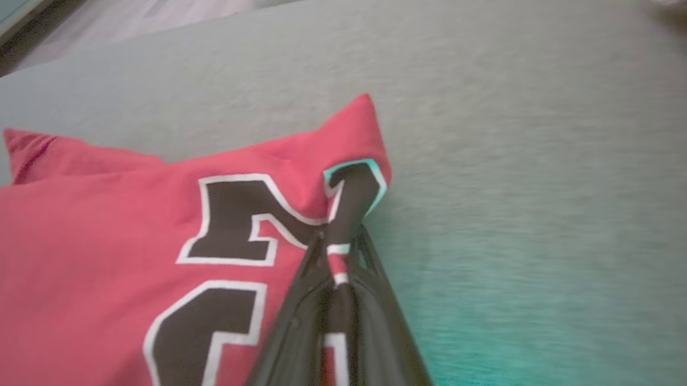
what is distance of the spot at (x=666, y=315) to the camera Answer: 8.8 cm
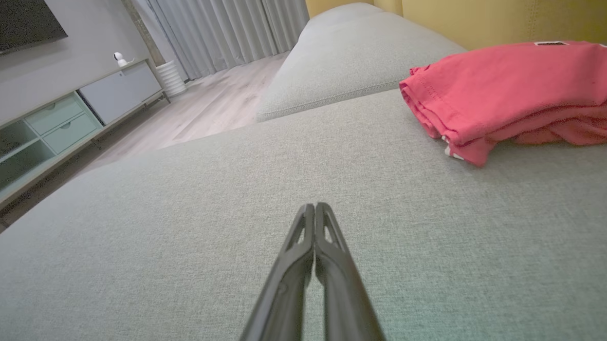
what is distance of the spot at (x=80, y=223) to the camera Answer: 34.0 cm
